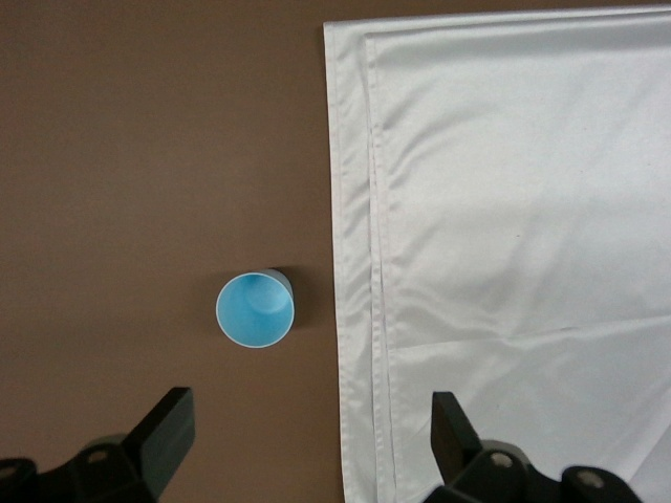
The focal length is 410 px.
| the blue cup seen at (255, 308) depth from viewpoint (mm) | 479 |
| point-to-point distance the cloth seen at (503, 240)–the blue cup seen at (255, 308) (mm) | 302 |
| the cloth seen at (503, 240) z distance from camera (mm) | 473 |
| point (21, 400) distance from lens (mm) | 489 |
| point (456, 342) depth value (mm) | 489 |
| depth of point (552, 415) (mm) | 504 |
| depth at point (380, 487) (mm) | 509 |
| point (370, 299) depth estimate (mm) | 480 |
